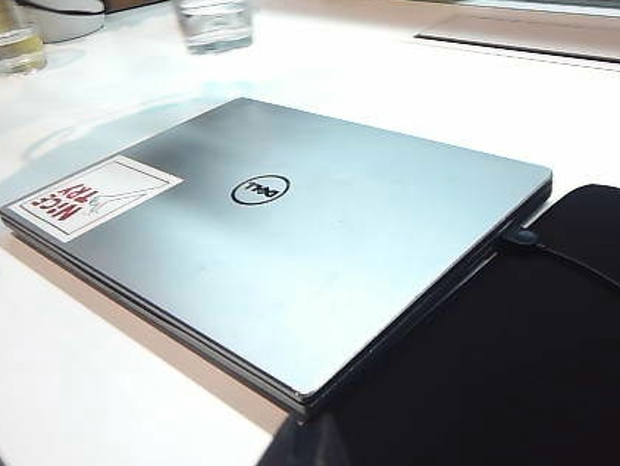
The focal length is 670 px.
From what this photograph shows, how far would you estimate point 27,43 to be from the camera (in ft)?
2.89

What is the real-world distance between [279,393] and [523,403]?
0.11 metres

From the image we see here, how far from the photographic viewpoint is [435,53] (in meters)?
0.70

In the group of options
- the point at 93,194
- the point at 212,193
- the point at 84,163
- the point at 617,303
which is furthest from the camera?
the point at 84,163

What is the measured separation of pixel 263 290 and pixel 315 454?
0.10m

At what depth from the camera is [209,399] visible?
1.087 feet

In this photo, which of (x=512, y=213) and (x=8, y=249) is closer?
(x=512, y=213)

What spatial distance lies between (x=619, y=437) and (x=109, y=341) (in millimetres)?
262

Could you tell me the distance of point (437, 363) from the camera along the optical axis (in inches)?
12.12

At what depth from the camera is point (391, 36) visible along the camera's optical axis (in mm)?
776

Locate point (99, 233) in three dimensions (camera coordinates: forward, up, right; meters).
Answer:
(0.450, 0.001, -0.136)

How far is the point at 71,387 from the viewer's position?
0.36 m

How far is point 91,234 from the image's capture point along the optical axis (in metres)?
0.45

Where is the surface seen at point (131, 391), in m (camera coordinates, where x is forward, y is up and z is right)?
(0.346, -0.077, -0.087)

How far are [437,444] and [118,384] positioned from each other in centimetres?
16.8

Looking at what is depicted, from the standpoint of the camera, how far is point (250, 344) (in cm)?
33.0

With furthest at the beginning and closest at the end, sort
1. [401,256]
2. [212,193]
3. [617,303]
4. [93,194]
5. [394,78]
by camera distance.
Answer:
[394,78]
[93,194]
[212,193]
[401,256]
[617,303]

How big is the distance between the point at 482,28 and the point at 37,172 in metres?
0.49

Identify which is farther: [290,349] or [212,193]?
[212,193]

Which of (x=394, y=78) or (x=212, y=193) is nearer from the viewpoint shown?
(x=212, y=193)

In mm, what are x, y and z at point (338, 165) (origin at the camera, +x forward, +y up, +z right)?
(469, 48, 20)

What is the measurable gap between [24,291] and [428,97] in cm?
36.2

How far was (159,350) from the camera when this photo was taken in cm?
36.8
